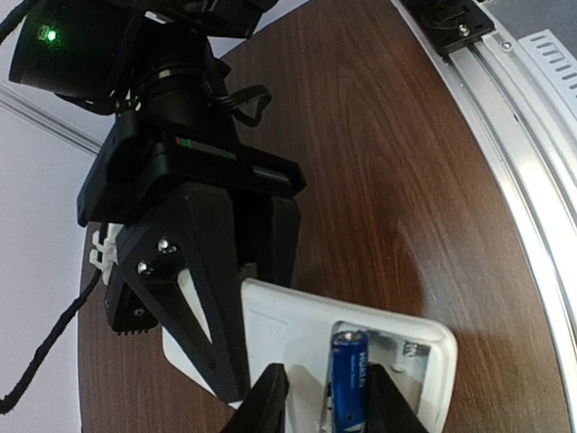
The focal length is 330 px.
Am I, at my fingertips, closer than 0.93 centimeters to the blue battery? no
